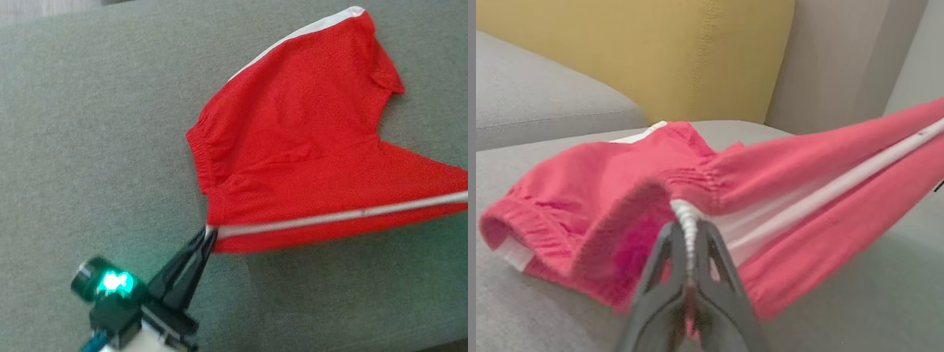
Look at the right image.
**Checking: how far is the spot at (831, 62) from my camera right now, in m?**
Its depth is about 0.895 m.

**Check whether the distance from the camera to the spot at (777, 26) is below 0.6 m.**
no

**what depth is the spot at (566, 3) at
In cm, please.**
Roughly 97.5 cm from the viewpoint.

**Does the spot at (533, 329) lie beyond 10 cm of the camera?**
yes

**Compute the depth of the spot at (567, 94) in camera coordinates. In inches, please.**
Maybe 26.4 in.

